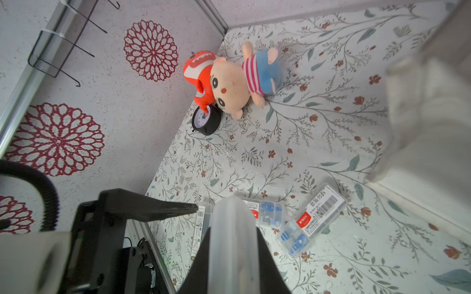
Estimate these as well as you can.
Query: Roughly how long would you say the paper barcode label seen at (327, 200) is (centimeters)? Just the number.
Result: 7.8
